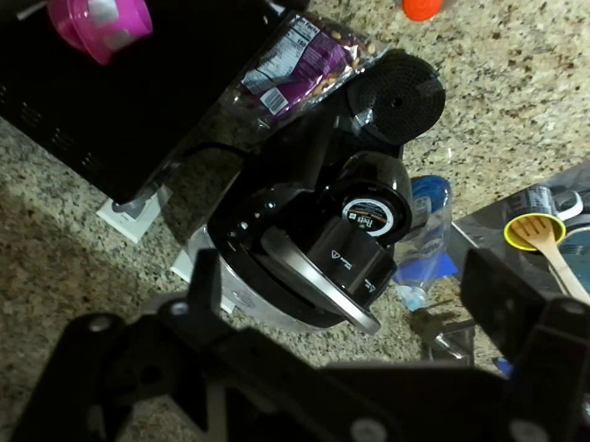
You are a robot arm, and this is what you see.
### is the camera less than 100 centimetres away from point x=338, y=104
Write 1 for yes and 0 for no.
1

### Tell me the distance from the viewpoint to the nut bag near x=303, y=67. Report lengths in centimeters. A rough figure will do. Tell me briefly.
Relative to the camera, the nut bag near x=303, y=67 sits at a depth of 57 centimetres.

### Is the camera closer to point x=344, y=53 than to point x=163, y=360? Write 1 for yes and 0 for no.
0

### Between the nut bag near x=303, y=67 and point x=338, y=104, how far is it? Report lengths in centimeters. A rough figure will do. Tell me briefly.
Point x=338, y=104 and the nut bag near x=303, y=67 sit about 10 centimetres from each other.

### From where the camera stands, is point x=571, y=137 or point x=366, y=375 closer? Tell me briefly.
Between point x=366, y=375 and point x=571, y=137, the nearer to the camera turns out to be point x=366, y=375.

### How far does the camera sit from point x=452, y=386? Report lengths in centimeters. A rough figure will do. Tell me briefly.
From the lens, point x=452, y=386 is about 9 centimetres away.

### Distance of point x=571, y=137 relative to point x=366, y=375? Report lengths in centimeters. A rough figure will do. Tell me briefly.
A string stretched from point x=366, y=375 to point x=571, y=137 would measure 67 centimetres.

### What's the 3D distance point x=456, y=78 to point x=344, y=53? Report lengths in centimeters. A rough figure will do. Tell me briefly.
The 3D distance between point x=456, y=78 and point x=344, y=53 comes to 17 centimetres.

